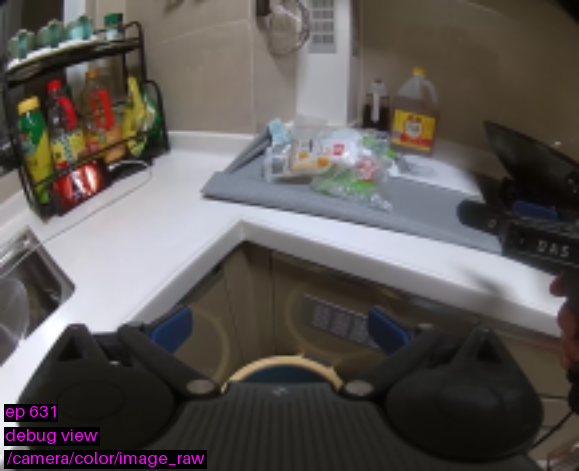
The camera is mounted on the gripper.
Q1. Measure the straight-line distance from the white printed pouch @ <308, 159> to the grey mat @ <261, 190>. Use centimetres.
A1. Approx. 9.8 cm

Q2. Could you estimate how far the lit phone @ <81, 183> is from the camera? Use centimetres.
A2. Approx. 46.9 cm

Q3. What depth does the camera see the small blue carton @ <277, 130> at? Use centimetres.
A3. Approx. 55.1 cm

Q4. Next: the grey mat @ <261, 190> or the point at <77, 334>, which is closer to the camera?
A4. The point at <77, 334>

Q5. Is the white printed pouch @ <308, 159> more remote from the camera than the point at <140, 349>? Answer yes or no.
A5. Yes

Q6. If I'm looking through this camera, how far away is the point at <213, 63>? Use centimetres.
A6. Approx. 51.1 cm

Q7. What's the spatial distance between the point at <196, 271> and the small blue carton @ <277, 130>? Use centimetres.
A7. Approx. 36.5 cm

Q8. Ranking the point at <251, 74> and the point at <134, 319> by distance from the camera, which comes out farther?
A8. The point at <251, 74>

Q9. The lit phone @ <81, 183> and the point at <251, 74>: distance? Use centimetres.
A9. Approx. 44.7 cm

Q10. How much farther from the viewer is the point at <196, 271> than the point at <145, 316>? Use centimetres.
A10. Approx. 6.8 cm

